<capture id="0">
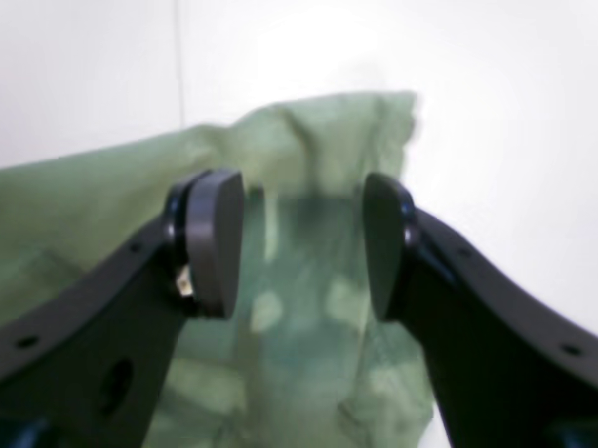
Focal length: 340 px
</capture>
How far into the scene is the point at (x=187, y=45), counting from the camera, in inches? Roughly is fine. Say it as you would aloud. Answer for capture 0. Seven inches
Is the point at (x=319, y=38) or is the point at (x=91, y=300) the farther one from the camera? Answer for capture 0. The point at (x=319, y=38)
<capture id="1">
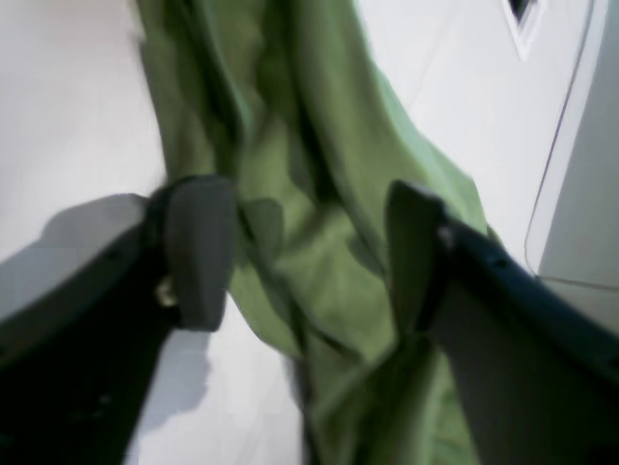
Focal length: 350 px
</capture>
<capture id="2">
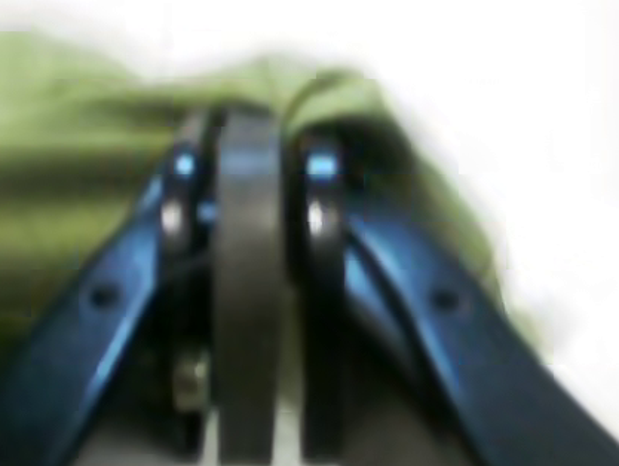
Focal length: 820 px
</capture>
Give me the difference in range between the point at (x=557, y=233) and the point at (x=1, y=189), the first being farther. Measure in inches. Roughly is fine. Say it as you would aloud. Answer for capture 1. Thirteen inches
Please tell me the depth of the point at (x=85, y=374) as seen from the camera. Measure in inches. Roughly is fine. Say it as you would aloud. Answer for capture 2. Three inches
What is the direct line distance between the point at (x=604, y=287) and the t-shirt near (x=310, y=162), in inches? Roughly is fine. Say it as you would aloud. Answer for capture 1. Fifteen inches
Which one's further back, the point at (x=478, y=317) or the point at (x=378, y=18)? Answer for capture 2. The point at (x=378, y=18)
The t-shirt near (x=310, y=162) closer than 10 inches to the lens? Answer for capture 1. Yes
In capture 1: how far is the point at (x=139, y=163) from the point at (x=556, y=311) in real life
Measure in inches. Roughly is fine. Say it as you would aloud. Six inches
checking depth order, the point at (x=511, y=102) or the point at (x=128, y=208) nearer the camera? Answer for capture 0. The point at (x=128, y=208)
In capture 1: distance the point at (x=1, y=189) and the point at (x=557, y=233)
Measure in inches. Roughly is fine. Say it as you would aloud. Twenty-one inches
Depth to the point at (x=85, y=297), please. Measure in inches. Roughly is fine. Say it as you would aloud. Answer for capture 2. Three inches
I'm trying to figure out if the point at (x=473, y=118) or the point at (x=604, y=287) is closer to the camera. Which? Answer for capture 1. The point at (x=473, y=118)
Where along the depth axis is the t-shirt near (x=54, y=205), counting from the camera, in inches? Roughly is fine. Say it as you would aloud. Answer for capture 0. Six inches
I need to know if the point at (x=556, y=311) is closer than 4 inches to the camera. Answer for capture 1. Yes
